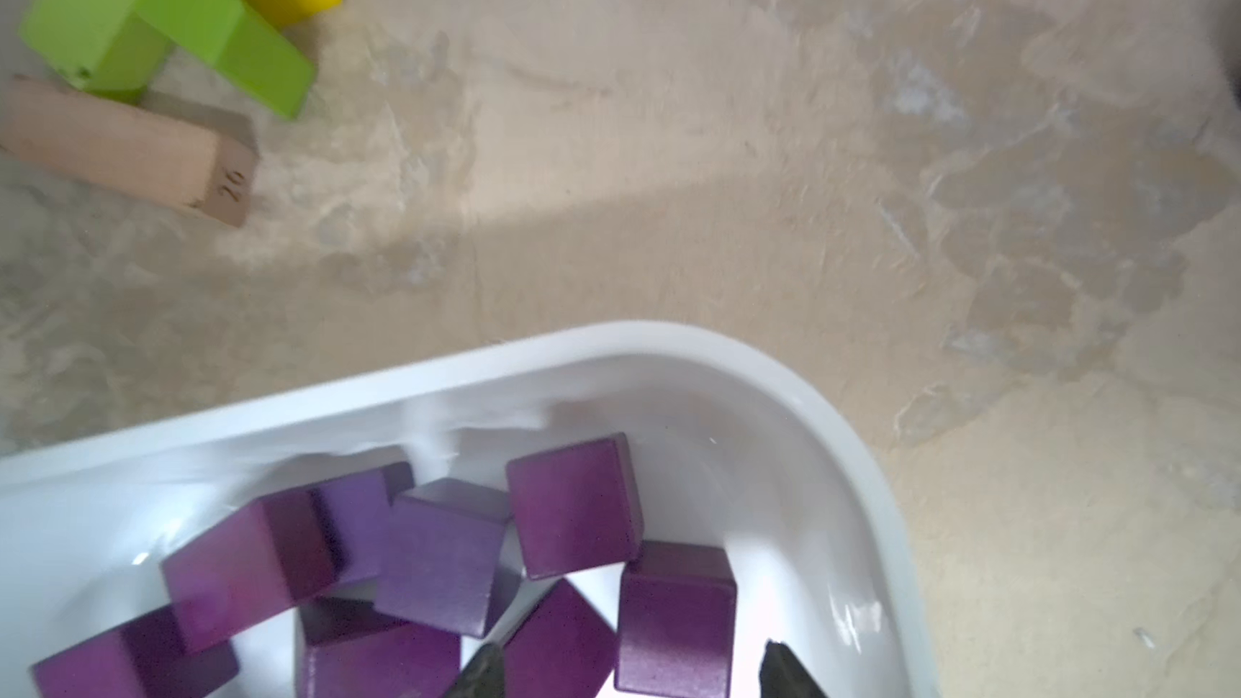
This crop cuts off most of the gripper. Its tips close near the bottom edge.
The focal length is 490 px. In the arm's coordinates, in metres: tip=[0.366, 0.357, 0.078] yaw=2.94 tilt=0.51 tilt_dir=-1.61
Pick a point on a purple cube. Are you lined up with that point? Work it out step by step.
Purple cube: pixel (126, 680)
Going straight down, the gripper lands at: (646, 625)
Error right in the image ≈ -0.146 m
Error up in the image ≈ -0.021 m
Image right, in the arm's axes = (cos(yaw), sin(yaw)) = (cos(2.94), sin(2.94)) = (-0.980, 0.200)
Image up, in the arm's axes = (-sin(yaw), cos(yaw)) = (-0.200, -0.980)
Move = error right * image right + error up * image up = -0.146 * (-0.980, 0.200) + (-0.021) * (-0.200, -0.980) = (0.147, -0.009) m
Goal = tip + move = (0.366, 0.357) + (0.147, -0.009) = (0.513, 0.348) m
Distance to move = sqrt(0.147^2 + (-0.009)^2) = 0.147 m
Lined up (within 0.02 m)? 0.147 >= 0.02, so no
